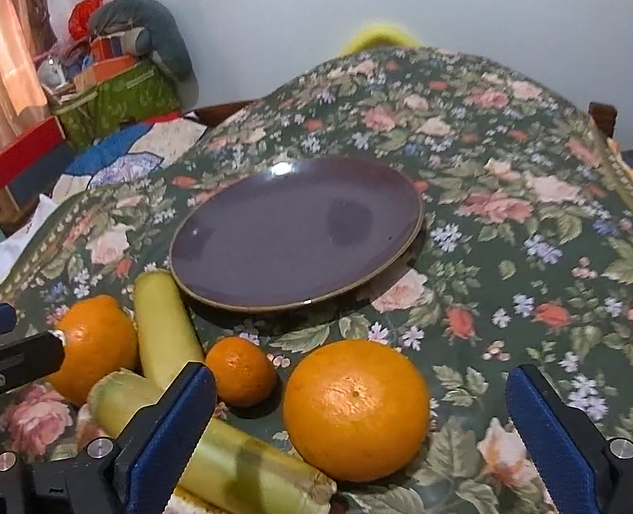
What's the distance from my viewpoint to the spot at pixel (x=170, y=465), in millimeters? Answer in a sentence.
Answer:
The spot at pixel (x=170, y=465) has a depth from the camera of 78 mm.
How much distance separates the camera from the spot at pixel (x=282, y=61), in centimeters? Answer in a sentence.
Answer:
The estimated depth of the spot at pixel (x=282, y=61) from the camera is 147.3 cm.
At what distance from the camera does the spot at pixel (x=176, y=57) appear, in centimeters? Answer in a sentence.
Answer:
From where the picture was taken, the spot at pixel (x=176, y=57) is about 147.8 cm away.
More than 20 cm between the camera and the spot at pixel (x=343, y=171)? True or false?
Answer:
true
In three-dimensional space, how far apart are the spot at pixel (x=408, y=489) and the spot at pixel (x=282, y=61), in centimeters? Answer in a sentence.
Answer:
The direct distance between the spot at pixel (x=408, y=489) and the spot at pixel (x=282, y=61) works out to 163.6 cm.
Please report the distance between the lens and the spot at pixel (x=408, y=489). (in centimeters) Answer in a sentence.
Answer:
The spot at pixel (x=408, y=489) has a depth from the camera of 14.2 cm.
